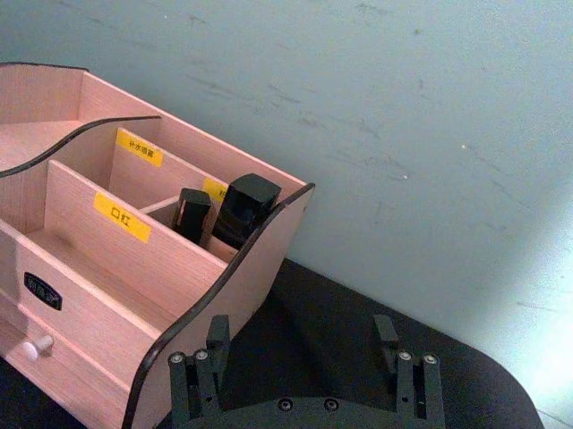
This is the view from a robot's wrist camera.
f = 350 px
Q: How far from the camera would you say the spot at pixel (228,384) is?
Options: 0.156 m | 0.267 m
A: 0.267 m
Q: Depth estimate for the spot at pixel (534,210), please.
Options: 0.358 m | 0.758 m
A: 0.358 m
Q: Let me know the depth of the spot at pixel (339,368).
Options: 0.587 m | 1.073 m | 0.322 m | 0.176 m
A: 0.322 m
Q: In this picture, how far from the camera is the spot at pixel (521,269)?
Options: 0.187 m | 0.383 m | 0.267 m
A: 0.383 m
